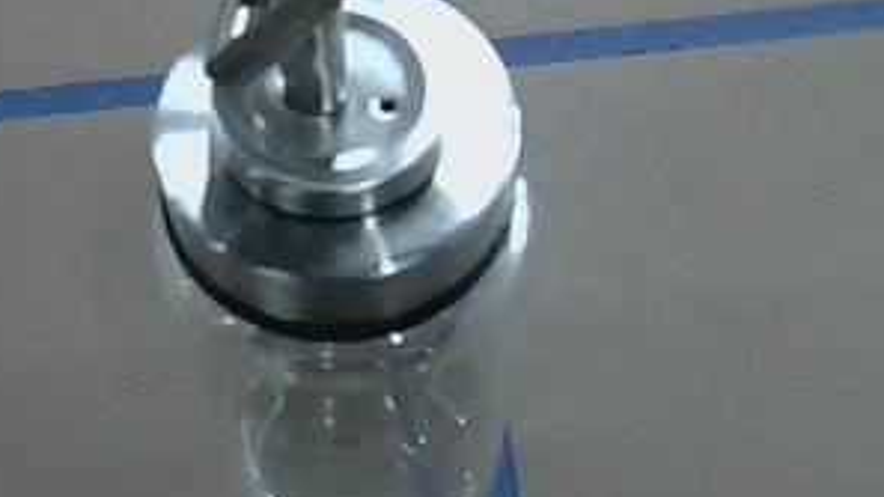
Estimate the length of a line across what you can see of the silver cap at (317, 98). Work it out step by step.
Real size ≈ 5.1 cm
Endpoints: (181, 57), (517, 160)
Size in pixels = √((517 - 181)² + (160 - 57)²) = 351 px
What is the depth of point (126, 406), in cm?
35.4
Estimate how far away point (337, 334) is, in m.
0.194
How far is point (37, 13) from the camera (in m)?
0.409
